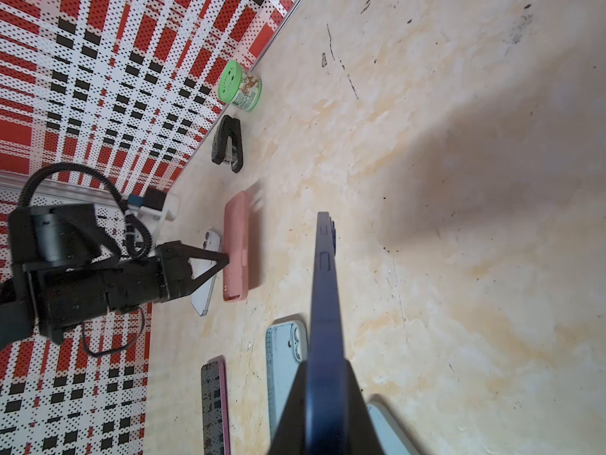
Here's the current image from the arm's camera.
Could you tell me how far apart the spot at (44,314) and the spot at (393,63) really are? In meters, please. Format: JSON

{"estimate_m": 0.433}

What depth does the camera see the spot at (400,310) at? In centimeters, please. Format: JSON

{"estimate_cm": 23.7}

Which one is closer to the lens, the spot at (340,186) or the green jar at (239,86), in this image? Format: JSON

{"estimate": "spot at (340,186)"}

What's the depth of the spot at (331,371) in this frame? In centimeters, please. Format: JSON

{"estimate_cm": 6.1}

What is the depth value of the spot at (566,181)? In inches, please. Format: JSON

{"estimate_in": 6.5}

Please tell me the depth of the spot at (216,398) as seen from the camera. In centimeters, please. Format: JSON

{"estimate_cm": 43.6}

